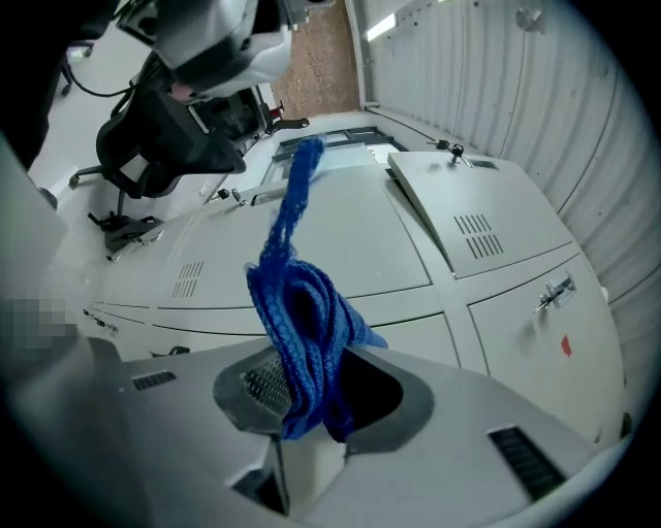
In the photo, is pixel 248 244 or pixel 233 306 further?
pixel 248 244

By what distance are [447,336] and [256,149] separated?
3.11 m

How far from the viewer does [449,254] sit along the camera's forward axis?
0.515ft

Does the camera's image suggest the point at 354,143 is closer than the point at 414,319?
No

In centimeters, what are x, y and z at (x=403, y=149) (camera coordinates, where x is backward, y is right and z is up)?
(-208.6, 122.1, 179.4)

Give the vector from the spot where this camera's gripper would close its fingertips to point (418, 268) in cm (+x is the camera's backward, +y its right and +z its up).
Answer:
(-5.2, 10.7, 4.2)

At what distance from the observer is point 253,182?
187.5 cm

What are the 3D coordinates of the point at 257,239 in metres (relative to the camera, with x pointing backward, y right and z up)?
(-0.224, -0.107, 0.029)

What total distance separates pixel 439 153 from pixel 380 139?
116.48 inches

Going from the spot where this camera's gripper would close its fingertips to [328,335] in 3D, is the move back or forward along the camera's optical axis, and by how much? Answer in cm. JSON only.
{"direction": "back", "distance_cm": 2.2}

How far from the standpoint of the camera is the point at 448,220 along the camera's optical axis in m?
0.18

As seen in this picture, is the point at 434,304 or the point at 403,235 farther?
the point at 403,235

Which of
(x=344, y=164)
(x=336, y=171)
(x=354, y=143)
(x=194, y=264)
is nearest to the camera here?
(x=194, y=264)

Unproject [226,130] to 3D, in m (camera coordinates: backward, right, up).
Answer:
(-0.338, -0.304, 0.386)

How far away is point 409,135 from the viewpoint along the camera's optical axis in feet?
6.09

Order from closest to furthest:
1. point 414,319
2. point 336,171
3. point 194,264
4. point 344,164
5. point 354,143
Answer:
point 414,319, point 194,264, point 336,171, point 344,164, point 354,143

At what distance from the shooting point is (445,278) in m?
0.15

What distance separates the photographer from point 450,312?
0.12 meters

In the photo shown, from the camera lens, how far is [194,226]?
11.53 inches

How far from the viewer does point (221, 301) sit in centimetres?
17.3

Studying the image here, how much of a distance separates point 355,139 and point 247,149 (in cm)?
190.6

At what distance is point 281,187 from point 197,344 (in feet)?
1.01

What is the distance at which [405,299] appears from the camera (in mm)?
142

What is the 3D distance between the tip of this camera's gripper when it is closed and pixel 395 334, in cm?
7.2

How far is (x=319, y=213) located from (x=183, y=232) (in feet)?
1.11

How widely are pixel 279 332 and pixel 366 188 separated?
0.26 meters

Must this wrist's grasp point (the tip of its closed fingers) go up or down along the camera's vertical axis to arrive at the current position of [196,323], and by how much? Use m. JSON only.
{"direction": "down", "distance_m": 0.031}
